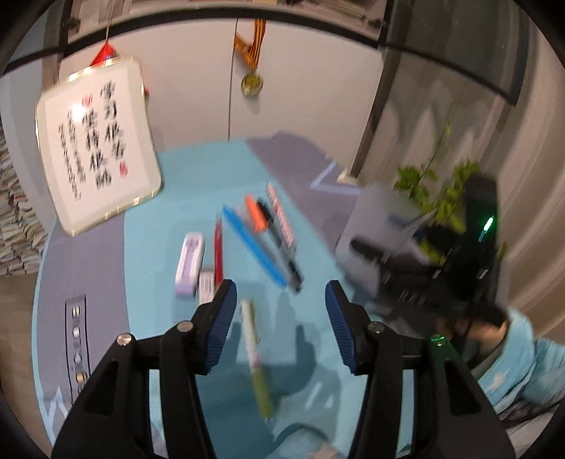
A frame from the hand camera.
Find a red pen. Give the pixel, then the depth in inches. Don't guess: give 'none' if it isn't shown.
(218, 251), 9.5 in
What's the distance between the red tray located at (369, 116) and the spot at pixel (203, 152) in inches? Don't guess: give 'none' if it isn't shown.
none
